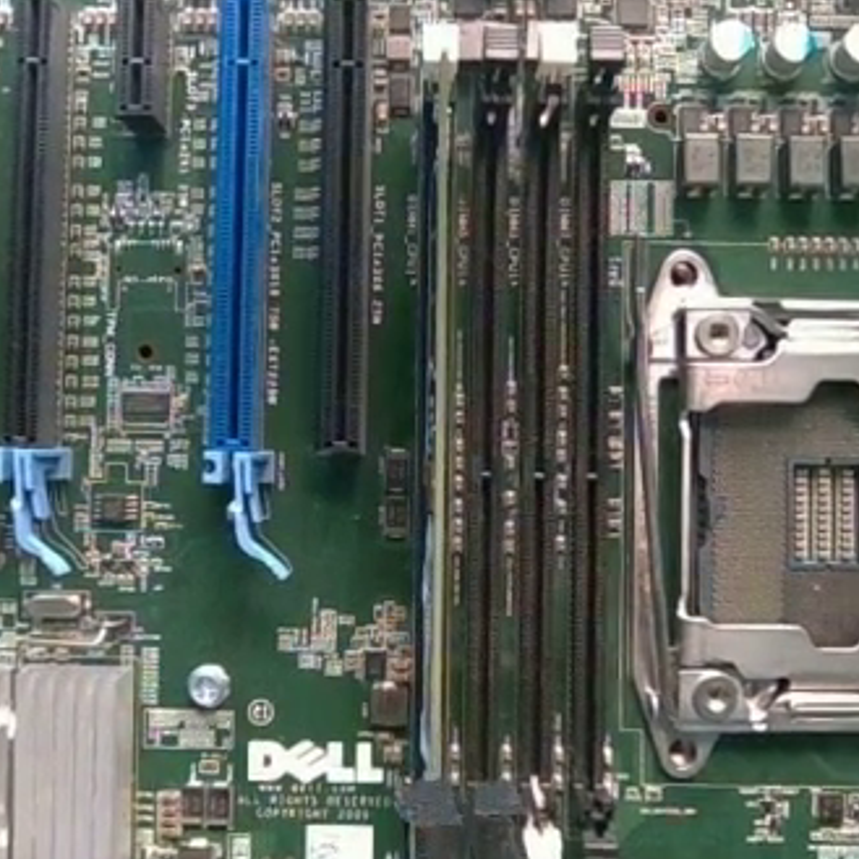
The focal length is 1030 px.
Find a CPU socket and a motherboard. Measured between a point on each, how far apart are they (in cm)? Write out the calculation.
CPU socket: at (836, 570), depth ~ 20.2 cm
Motherboard: at (372, 314), depth ~ 20.7 cm
Gap across the image ~ 10.5 cm
Depth gap = 20.7 - 20.2 = 0.5 cm
Distance = sqrt(gap across the image**2 + depth gap**2) = sqrt(10.5**2 + 0.5**2) = 10.5 cm
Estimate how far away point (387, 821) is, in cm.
20.2
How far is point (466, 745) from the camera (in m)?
0.20
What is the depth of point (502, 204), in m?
0.21
